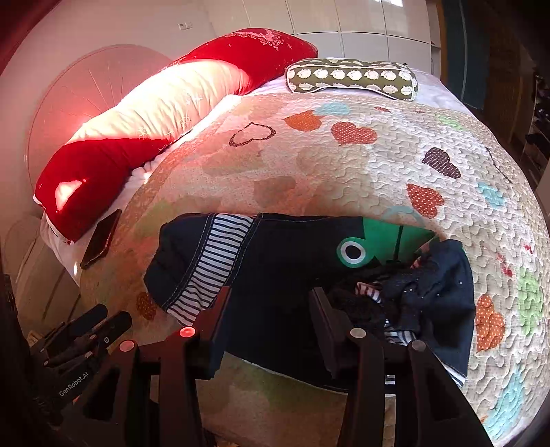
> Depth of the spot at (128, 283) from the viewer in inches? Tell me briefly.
Somewhere near 9.4 in.
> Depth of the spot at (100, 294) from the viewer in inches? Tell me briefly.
Somewhere near 9.3 in.
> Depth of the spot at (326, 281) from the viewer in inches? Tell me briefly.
Somewhere near 6.9 in.
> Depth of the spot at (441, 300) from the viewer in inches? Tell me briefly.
Somewhere near 4.7 in.
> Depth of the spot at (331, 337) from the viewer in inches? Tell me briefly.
Somewhere near 2.9 in.
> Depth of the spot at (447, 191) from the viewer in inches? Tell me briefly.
Somewhere near 8.5 in.
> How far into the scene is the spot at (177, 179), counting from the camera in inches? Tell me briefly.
Maybe 14.1 in.
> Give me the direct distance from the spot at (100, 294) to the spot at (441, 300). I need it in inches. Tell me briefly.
Just about 16.3 in.
